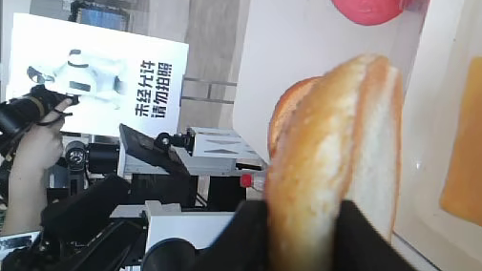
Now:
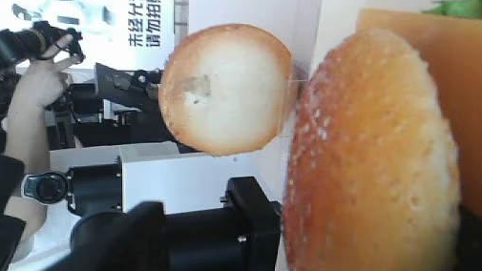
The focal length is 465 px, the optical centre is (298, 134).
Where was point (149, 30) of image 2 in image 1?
[156, 101]
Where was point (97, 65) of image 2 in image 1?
[123, 127]
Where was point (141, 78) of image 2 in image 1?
[165, 140]
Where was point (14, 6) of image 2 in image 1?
[30, 68]
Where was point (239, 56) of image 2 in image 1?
hidden
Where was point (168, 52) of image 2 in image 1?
[171, 123]
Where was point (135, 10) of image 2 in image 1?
[145, 82]
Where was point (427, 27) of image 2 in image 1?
out of view
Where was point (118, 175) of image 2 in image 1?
[143, 227]
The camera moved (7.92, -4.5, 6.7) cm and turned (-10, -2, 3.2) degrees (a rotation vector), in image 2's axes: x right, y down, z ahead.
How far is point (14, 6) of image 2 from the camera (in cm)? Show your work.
Same point in image 1: (30, 68)
Lens distortion: small
With the camera's turn undone = (30, 68) rotated by (10, 2, -3.2) degrees = (36, 0)
Disparity in x = 36 - 14 = 22 px
Pixels from centre = 36 - 298 = -262 px
Depth = (focal length · move right - pixels from centre · move ahead) / disparity = (465 · 7.92 - (-262) · 6.7) / 22 = (3682.8 - (-1755.4)) / 22 = 5438.2 / 22 = 247.2 cm
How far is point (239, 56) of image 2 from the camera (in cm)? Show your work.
Same point in image 1: hidden, so can't triangulate
Depth by eye ≈ 30.9 cm
